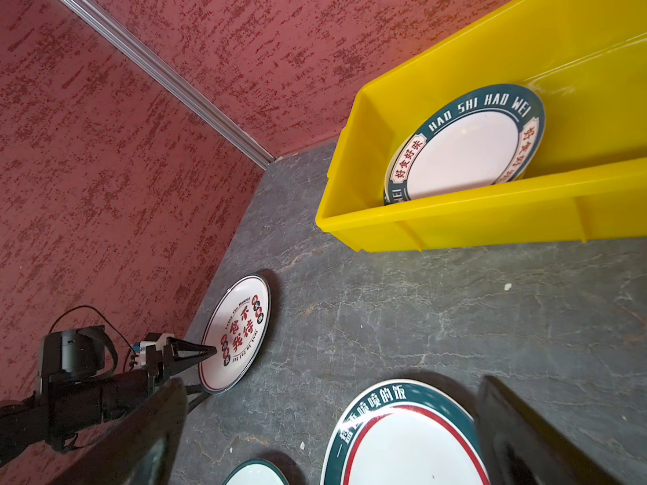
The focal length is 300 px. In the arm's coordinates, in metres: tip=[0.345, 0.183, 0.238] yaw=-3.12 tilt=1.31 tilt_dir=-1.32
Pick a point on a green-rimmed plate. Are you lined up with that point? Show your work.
Green-rimmed plate: at (403, 445)
Where the gripper would land if lowered straight down: (528, 475)
Error right in the picture ≈ -0.094 m
Error up in the picture ≈ 0.027 m
Picture right, in the arm's axes = (cos(yaw), sin(yaw)) = (cos(-3.12), sin(-3.12)) = (-1.000, -0.022)
Picture up, in the arm's axes = (-sin(yaw), cos(yaw)) = (0.022, -1.000)
Move = error right × picture right + error up × picture up = -0.094 × (-1.000, -0.022) + 0.027 × (0.022, -1.000) = (0.095, -0.025) m
Target = tip + move = (0.345, 0.183) + (0.095, -0.025) = (0.440, 0.158) m
Length of the move = √(0.095² + (-0.025)²) = 0.098 m
Lined up (within 0.02 m)? 0.098 ≥ 0.02, so no
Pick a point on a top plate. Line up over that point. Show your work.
Top plate: at (473, 146)
Where the gripper would land if lowered straight down: (528, 475)
Error right in the picture ≈ 0.075 m (measured in the arm's xy plane; from this camera angle, the point appears left of the landing spot)
Error up in the picture ≈ 0.270 m
Picture right, in the arm's axes = (cos(yaw), sin(yaw)) = (cos(-3.12), sin(-3.12)) = (-1.000, -0.022)
Picture up, in the arm's axes = (-sin(yaw), cos(yaw)) = (0.022, -1.000)
Move = error right × picture right + error up × picture up = 0.075 × (-1.000, -0.022) + 0.270 × (0.022, -1.000) = (-0.069, -0.272) m
Target = tip + move = (0.345, 0.183) + (-0.069, -0.272) = (0.276, -0.089) m
Length of the move = √((-0.069)² + (-0.272)²) = 0.281 m
Already lined up (within 0.02 m)? 0.281 ≥ 0.02, so no
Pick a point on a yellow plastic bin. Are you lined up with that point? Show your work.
Yellow plastic bin: at (629, 47)
Where the gripper would land if lowered straight down: (528, 475)
Error right in the picture ≈ 0.239 m
Error up in the picture ≈ 0.310 m
Picture right, in the arm's axes = (cos(yaw), sin(yaw)) = (cos(-3.12), sin(-3.12)) = (-1.000, -0.022)
Picture up, in the arm's axes = (-sin(yaw), cos(yaw)) = (0.022, -1.000)
Move = error right × picture right + error up × picture up = 0.239 × (-1.000, -0.022) + 0.310 × (0.022, -1.000) = (-0.232, -0.315) m
Target = tip + move = (0.345, 0.183) + (-0.232, -0.315) = (0.113, -0.132) m
Length of the move = √((-0.232)² + (-0.315)²) = 0.391 m
Lined up (within 0.02 m)? 0.391 ≥ 0.02, so no
